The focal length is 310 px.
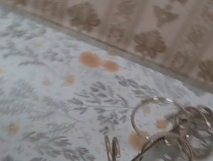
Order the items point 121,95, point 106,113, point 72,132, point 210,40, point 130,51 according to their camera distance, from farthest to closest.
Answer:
point 130,51
point 210,40
point 121,95
point 106,113
point 72,132

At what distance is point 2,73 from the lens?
491mm

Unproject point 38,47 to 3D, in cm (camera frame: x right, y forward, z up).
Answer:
(-12.2, 55.3, 5.9)

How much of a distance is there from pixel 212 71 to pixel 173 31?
0.403 feet

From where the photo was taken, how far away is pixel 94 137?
0.46 metres

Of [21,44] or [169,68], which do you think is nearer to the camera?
[21,44]

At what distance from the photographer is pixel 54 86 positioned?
0.51 metres

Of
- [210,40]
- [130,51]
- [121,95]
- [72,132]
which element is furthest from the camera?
[130,51]

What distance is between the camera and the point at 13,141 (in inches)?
16.57

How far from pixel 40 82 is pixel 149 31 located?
0.768 feet

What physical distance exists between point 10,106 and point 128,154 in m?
0.19

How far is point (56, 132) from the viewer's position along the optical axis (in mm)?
449

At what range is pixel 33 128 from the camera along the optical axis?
0.44 meters

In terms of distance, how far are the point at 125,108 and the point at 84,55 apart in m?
0.13

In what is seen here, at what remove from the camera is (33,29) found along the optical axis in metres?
0.58

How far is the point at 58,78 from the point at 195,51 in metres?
0.28

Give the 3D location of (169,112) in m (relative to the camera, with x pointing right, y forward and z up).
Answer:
(0.112, 0.540, -0.057)

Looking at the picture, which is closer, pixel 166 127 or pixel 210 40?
pixel 166 127

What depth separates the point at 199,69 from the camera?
0.63 metres

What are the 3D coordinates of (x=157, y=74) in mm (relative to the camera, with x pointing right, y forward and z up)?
(99, 596, 11)

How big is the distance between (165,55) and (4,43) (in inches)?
12.18

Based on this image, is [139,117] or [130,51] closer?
[139,117]

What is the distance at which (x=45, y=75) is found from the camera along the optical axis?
1.688 feet
